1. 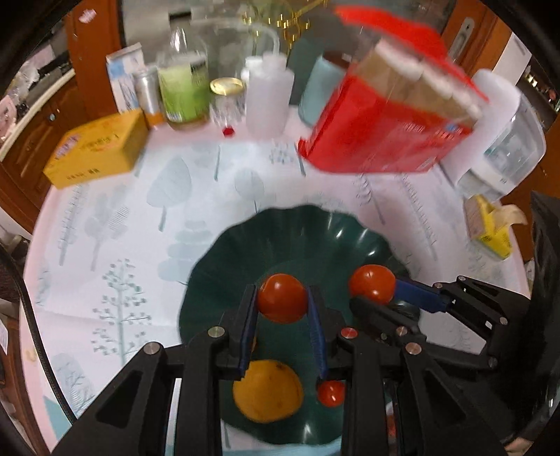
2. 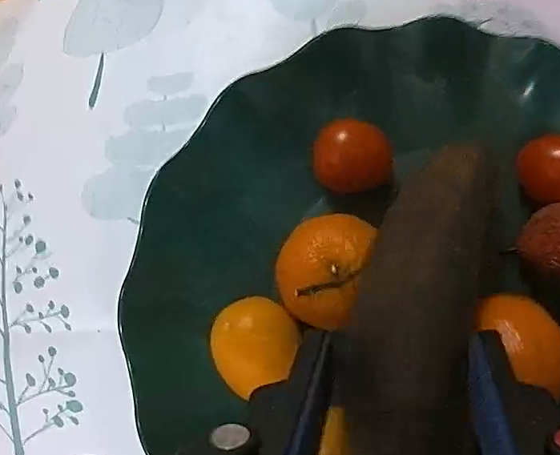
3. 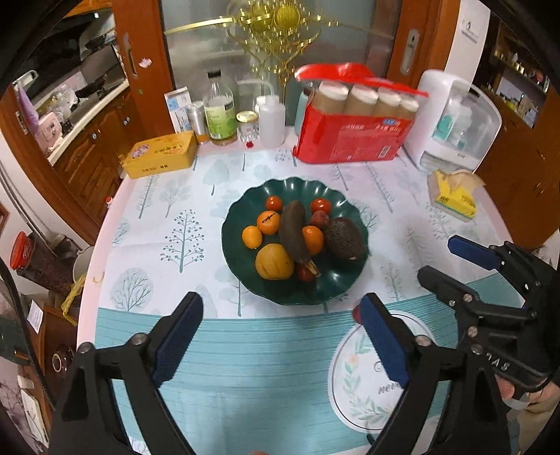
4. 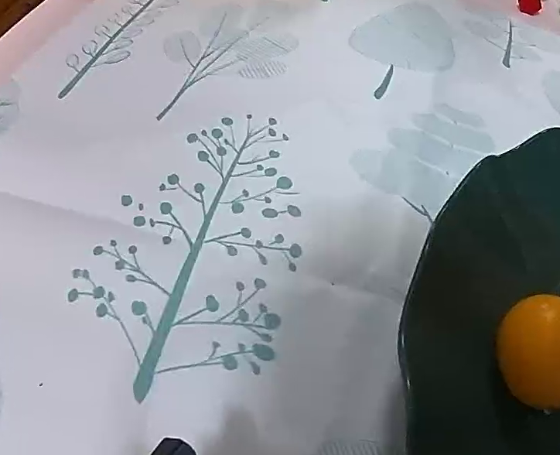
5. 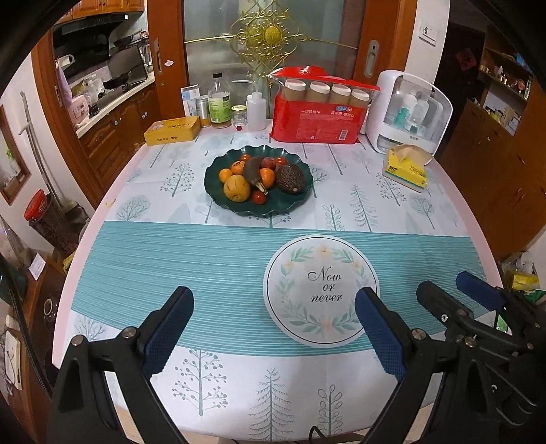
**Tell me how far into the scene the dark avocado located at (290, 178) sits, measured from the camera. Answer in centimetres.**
40.2 centimetres

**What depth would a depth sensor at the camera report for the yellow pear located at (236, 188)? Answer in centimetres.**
38.8 centimetres

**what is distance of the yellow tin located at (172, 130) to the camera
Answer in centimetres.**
54.9 centimetres

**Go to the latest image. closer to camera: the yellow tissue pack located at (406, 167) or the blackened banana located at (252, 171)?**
The blackened banana

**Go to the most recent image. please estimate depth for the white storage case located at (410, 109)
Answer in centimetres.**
50.2 centimetres

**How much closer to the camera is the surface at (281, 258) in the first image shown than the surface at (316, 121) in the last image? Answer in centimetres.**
30.4 centimetres

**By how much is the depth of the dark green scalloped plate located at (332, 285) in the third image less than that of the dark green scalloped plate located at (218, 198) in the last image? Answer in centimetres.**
10.1 centimetres

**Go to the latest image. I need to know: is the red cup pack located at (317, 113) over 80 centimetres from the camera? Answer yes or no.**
No

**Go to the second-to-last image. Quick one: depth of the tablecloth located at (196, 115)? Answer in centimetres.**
21.4 centimetres

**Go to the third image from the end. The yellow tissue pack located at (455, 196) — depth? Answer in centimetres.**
36.9 centimetres

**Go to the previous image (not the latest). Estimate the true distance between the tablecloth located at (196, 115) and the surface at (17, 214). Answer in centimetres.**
9.1 centimetres

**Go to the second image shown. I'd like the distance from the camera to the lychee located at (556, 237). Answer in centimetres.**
15.1 centimetres

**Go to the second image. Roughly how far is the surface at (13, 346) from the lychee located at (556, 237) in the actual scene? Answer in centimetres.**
22.8 centimetres

